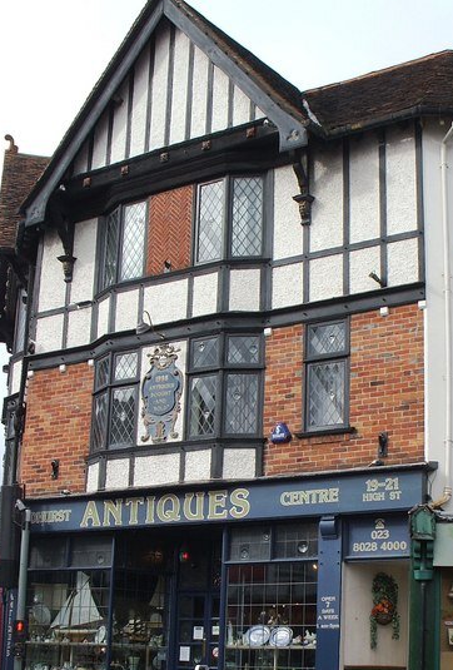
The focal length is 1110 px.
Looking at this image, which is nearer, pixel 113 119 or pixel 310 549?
pixel 310 549

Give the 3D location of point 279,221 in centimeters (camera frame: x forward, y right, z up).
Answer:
(1769, 85, 181)

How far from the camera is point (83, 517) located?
1869cm

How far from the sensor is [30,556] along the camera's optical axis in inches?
776

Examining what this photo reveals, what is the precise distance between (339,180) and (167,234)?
327 cm

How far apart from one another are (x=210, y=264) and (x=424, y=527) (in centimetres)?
571

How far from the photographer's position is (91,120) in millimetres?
19631

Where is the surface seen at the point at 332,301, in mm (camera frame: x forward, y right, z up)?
(16710, 1594, 509)

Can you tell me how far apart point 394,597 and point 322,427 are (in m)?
2.70

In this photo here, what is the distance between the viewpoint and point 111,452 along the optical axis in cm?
1848

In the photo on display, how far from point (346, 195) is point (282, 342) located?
2.45m

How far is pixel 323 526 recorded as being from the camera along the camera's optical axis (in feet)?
52.0

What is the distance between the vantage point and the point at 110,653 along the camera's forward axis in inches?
706

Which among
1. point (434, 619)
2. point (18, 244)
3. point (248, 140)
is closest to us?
point (434, 619)

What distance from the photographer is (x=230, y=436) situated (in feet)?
56.2

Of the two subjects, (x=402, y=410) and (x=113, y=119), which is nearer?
(x=402, y=410)

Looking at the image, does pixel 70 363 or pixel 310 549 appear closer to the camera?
pixel 310 549

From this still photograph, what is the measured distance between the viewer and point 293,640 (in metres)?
16.0

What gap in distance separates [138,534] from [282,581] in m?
3.14

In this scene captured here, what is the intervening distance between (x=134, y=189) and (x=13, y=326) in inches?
358

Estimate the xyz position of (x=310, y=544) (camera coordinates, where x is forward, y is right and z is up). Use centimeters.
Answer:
(1622, 124, -307)

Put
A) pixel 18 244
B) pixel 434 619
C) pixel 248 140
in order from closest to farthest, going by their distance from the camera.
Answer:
pixel 434 619 → pixel 248 140 → pixel 18 244

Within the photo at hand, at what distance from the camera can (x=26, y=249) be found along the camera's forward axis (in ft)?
70.4
